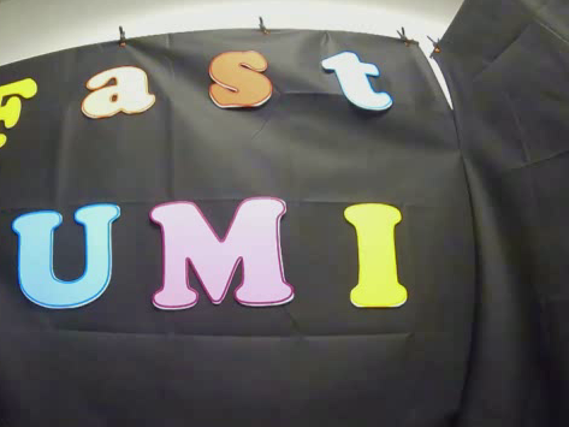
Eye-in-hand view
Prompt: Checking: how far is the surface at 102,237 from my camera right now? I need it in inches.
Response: 37.2 in from the camera.

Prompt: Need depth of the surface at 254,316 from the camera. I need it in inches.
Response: Looks like 35.0 in.

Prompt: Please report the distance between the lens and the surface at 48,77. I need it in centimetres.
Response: The camera is 121.9 cm from the surface at 48,77.

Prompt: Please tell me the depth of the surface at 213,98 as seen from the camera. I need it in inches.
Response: Around 47.4 in.

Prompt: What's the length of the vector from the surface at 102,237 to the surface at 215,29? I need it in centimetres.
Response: I get 105.6 cm.

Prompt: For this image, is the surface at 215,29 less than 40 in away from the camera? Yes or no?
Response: No.

